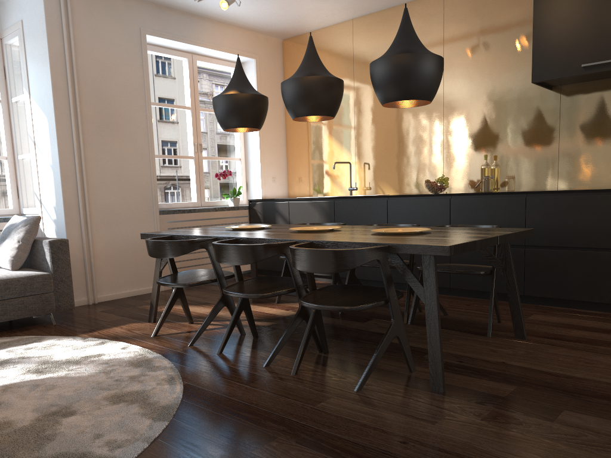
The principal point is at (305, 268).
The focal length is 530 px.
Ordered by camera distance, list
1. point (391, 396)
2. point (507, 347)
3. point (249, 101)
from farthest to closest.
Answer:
point (249, 101)
point (507, 347)
point (391, 396)

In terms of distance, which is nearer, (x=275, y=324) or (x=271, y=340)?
(x=271, y=340)

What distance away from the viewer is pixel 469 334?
3.37 metres

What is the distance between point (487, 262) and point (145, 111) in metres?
3.47

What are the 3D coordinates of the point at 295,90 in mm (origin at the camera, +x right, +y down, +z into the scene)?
(-65, -1106, 3272)

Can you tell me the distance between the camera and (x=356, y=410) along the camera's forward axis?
2258 mm

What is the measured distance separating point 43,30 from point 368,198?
3.16 m

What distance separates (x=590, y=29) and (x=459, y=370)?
283 cm

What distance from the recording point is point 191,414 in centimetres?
228

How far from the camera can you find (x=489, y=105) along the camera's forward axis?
4.87m

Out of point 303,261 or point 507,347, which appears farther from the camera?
point 507,347

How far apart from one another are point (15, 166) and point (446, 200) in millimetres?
4108

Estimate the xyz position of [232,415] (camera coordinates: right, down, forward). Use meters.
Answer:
(-0.31, 0.63, 2.25)

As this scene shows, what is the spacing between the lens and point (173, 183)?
2025 inches

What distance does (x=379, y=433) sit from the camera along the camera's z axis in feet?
6.69

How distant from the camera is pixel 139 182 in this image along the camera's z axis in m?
5.11

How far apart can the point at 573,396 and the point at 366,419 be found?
95 cm

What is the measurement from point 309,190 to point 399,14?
2157 millimetres

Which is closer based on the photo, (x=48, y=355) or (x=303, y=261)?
(x=303, y=261)

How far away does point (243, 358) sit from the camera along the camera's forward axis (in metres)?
3.03

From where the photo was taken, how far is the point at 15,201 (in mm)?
5166

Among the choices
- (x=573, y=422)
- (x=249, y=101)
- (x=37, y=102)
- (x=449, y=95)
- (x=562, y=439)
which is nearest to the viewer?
(x=562, y=439)

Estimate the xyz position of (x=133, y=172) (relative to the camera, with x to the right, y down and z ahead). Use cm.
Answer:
(-165, -93, 505)
